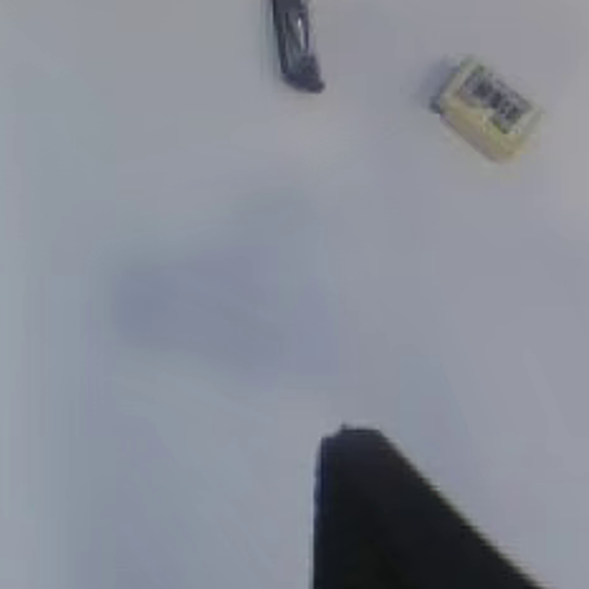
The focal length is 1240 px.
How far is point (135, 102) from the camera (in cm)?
41.5
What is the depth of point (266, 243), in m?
0.407
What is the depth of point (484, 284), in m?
0.416
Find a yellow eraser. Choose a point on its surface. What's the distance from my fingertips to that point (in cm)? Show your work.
Where the fingertips would meet: at (140, 521), depth ≈ 12.0 cm
Yellow eraser: at (496, 120), depth ≈ 42.2 cm
Forward = object depth − fingertip depth = 42.2 − 12.0 = 30.2 cm
Right of the fingertips ≈ 12.6 cm
Down from the fingertips ≈ -5.7 cm
Total distance = √(forward² + right² + down²) = √(30.2² + 12.6² + (-5.7)²) = 33.2 cm
